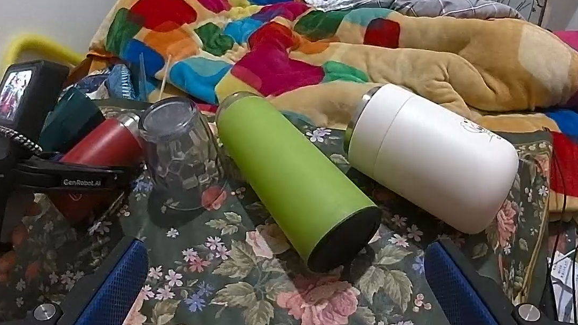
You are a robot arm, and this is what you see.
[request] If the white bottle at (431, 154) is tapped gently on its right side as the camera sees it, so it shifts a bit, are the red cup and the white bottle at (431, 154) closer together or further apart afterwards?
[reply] closer together
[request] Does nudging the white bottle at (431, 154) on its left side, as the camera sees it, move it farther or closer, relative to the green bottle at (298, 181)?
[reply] farther
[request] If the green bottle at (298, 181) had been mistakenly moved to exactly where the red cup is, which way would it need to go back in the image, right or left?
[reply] right
